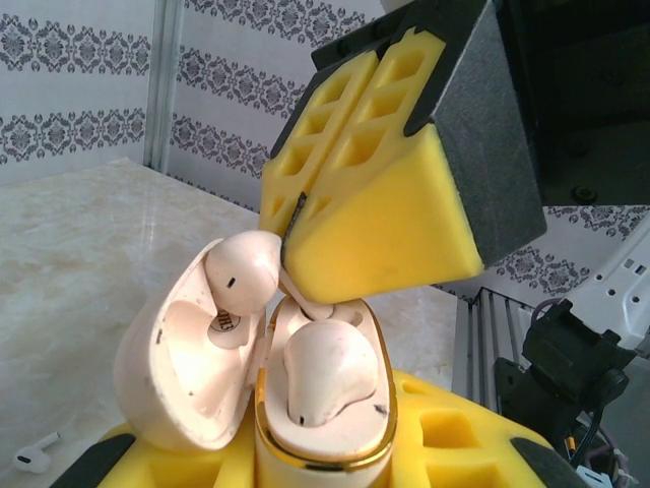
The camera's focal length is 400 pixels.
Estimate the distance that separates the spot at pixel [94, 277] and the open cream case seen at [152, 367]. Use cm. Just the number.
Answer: 49.3
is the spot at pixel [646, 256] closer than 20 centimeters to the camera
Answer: No
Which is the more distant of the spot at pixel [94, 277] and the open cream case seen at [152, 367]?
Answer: spot at pixel [94, 277]
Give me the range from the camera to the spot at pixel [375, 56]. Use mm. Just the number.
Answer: 104
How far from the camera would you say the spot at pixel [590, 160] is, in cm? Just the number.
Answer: 10.4
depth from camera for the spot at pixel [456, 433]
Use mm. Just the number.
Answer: 69
